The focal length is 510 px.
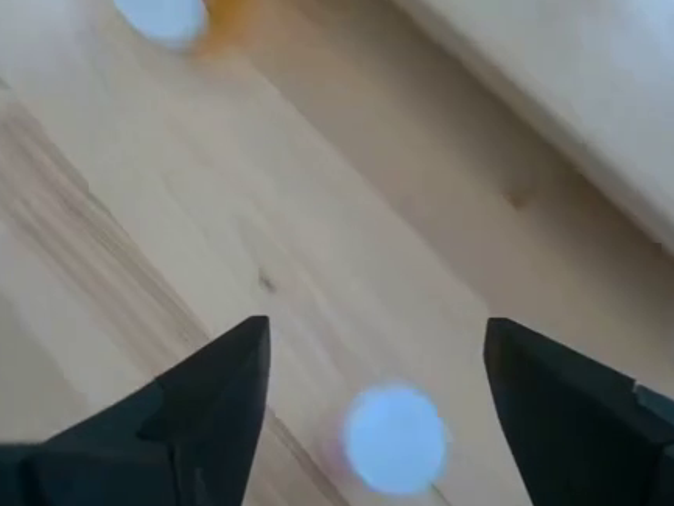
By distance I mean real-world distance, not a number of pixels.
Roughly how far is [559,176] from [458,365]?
0.357 ft

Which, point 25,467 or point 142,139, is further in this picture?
point 142,139

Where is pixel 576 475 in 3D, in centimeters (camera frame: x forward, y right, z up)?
(7.5, 3.6, -3.3)

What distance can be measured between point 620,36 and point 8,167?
0.873 ft

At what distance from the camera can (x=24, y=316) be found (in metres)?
0.185

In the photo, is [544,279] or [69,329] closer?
[69,329]

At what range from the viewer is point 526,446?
0.090m

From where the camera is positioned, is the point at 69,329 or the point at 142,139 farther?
the point at 142,139

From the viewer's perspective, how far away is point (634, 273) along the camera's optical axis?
232 mm

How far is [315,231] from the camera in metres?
0.214

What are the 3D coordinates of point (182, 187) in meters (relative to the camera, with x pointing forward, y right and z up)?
(0.212, -0.065, 0.027)

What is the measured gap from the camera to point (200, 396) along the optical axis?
0.068m

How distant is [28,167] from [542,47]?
21.9cm

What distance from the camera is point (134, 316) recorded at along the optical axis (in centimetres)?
19.1

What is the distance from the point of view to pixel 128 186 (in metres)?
0.209

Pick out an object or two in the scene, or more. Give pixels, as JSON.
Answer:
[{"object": "white-capped bottle", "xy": [393, 438]}]

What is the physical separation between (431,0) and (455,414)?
17.0cm

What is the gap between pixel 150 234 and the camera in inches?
7.99
